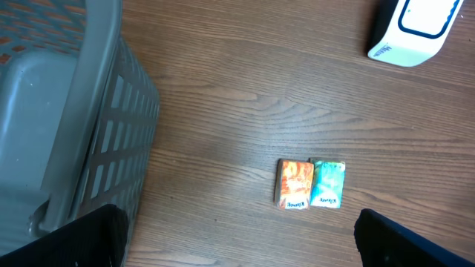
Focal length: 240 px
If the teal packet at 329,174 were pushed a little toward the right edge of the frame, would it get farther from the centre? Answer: yes
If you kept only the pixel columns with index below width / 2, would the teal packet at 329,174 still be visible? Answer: no
